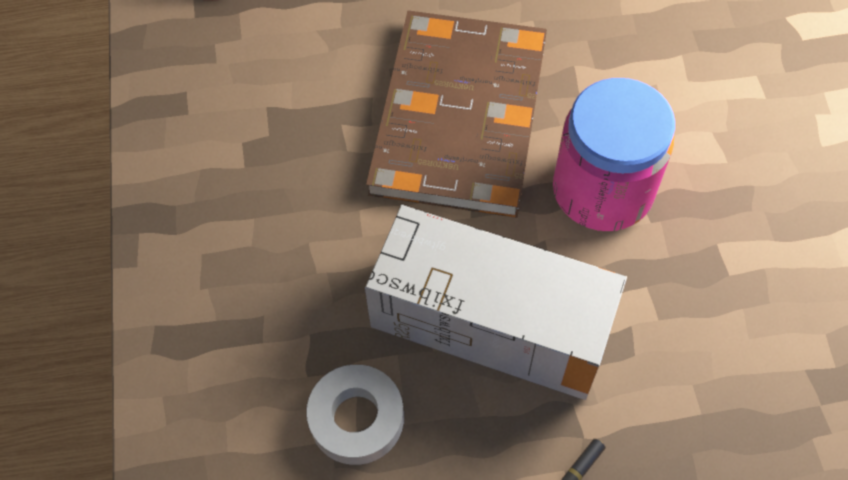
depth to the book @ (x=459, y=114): 821 millimeters
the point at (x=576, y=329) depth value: 680 millimeters
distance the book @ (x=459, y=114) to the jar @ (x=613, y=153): 157 millimeters
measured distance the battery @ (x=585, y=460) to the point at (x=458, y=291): 142 millimeters
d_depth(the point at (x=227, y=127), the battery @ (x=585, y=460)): 139 millimeters
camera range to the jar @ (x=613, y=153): 708 millimeters
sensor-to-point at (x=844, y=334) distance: 750 millimeters
